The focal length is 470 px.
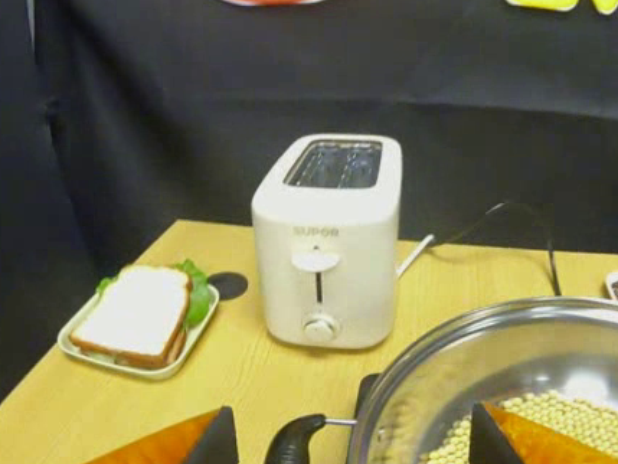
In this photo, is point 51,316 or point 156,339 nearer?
point 156,339

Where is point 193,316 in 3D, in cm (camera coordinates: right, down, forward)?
(-10.9, 8.9, 41.5)

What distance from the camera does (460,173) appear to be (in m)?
0.635

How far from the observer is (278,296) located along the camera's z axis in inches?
15.23

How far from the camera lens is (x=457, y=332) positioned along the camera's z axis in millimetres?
270

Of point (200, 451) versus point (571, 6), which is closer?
point (200, 451)

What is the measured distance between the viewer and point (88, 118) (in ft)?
2.172

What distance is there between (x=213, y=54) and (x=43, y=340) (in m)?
0.581

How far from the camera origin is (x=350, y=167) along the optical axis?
43.3 centimetres

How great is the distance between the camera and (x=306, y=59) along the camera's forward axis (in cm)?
60.3

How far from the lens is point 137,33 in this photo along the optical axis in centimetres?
59.6

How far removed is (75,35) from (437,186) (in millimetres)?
625

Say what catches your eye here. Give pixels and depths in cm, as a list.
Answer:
- white toaster [327,242]: 35.1 cm
- steel pot [601,372]: 27.0 cm
- sandwich [141,320]: 38.8 cm

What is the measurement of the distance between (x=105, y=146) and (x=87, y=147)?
35mm

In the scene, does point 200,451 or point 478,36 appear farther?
point 478,36

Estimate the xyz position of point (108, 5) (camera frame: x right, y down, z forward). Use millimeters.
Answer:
(-315, -382, 572)

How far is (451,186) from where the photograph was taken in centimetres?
64.6

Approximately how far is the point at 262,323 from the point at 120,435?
0.185m
